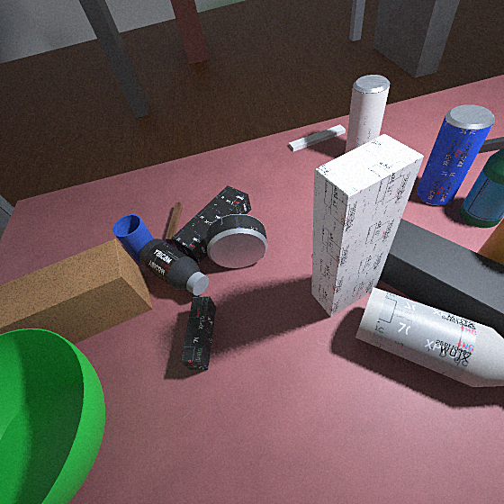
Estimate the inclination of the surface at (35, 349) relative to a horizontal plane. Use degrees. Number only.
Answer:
72
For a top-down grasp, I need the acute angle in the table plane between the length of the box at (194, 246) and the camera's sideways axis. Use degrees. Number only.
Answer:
52
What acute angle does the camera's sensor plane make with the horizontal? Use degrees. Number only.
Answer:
38
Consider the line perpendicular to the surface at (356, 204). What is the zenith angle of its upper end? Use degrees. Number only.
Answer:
90
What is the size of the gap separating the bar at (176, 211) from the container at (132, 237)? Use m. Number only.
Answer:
0.015
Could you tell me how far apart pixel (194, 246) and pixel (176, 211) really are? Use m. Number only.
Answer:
0.118
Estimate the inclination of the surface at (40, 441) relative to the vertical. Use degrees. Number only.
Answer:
90
